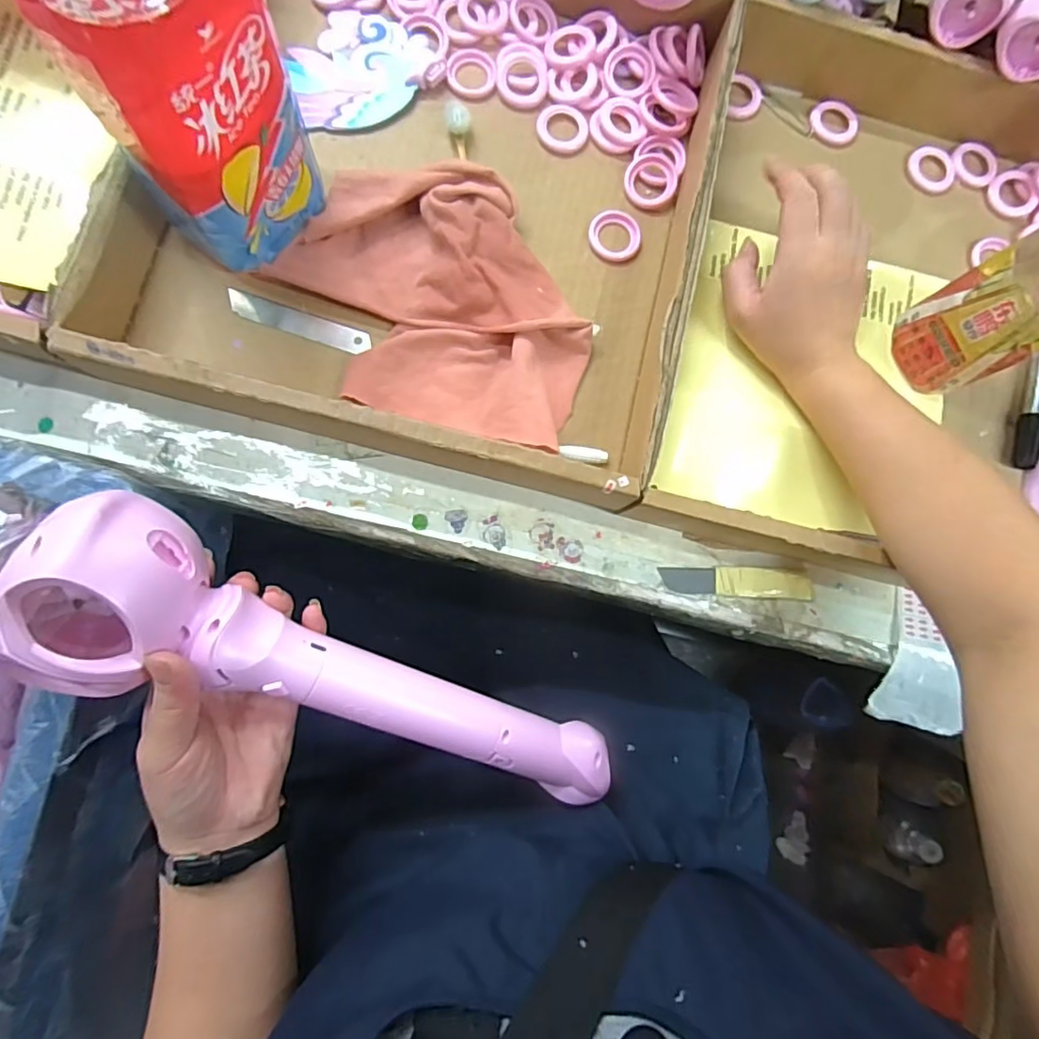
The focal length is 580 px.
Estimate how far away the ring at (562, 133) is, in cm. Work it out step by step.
Opposite edges: (535, 130), (589, 130)
True span ≈ 3.9 cm
Apparent span = 589 - 535 = 54 px
Distance = focal length × true span / apparent span = 580 × 3.9 / 54 = 41.9 cm
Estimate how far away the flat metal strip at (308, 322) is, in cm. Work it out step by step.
Opposite edges: (228, 300), (371, 348)
True span ≈ 10.0 cm
Apparent span = √((371 - 228)² + (348 - 300)²) = 151 px
Distance = focal length × true span / apparent span = 580 × 10.0 / 151 = 38.4 cm
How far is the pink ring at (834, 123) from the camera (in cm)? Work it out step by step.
Opposite edges: (808, 123), (859, 123)
True span ≈ 3.9 cm
Apparent span = 859 - 808 = 51 px
Distance = focal length × true span / apparent span = 580 × 3.9 / 51 = 44.4 cm
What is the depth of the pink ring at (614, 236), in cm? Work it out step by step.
Opposite edges: (614, 209), (614, 265)
True span ≈ 4.0 cm
Apparent span = 265 - 209 = 56 px
Distance = focal length × true span / apparent span = 580 × 4.0 / 56 = 41.4 cm
